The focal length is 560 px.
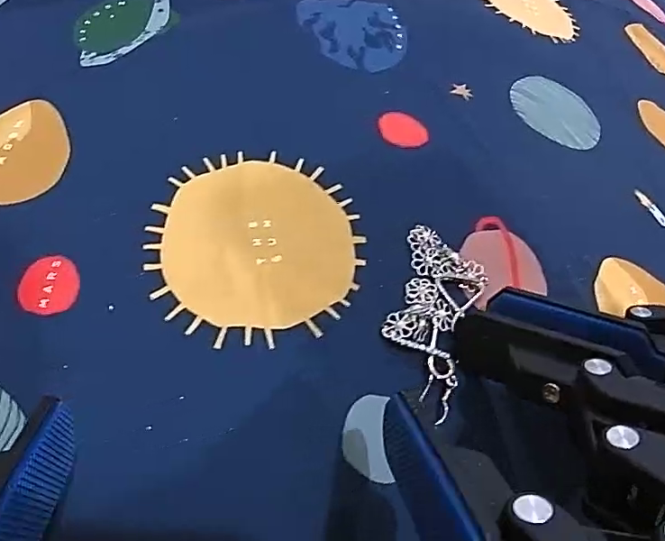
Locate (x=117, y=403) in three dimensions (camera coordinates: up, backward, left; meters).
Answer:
(-0.035, -0.134, 0.055)

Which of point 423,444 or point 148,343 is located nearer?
point 423,444

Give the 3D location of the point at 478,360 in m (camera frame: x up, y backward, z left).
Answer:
(-0.025, -0.152, -0.042)

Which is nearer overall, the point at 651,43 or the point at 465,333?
the point at 465,333

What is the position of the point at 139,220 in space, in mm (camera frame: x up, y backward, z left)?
(15, -163, 59)

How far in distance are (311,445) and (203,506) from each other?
32 millimetres

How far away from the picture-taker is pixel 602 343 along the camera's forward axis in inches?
5.56

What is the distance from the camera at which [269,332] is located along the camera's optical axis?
15.5 cm

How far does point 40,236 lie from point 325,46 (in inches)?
5.56

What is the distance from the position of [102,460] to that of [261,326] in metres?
0.057

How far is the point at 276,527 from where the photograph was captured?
0.128 metres

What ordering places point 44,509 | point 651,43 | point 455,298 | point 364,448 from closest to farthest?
1. point 44,509
2. point 364,448
3. point 455,298
4. point 651,43

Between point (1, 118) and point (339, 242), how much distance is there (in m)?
0.130

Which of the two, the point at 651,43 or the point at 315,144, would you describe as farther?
the point at 651,43

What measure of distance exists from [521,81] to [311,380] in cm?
18.2

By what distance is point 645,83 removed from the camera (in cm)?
28.1

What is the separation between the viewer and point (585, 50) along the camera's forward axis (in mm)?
280

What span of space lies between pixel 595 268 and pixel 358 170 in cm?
9.8

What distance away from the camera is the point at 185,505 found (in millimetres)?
125

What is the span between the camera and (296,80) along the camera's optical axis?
0.691 ft

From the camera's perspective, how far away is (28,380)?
0.130 m

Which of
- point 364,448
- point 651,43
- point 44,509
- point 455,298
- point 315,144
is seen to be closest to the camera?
point 44,509

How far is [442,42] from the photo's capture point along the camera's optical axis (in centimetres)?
24.8
